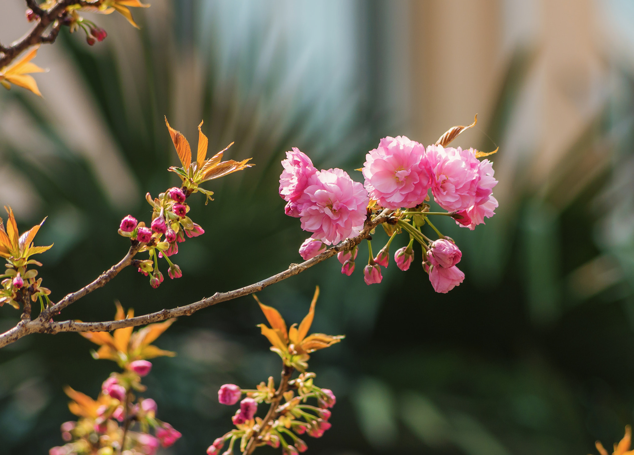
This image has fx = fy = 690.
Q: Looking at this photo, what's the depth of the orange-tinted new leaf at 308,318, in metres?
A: The camera is 0.455 m from the orange-tinted new leaf at 308,318.
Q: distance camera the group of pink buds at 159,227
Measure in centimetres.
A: Its depth is about 36.8 cm.
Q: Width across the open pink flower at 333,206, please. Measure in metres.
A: Around 0.041 m across.
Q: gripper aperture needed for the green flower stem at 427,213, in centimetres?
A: roughly 0.2 cm
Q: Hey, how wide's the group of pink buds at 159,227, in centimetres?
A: Something like 4.6 cm.
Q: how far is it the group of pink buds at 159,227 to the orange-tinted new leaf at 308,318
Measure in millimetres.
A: Roughly 131 mm.
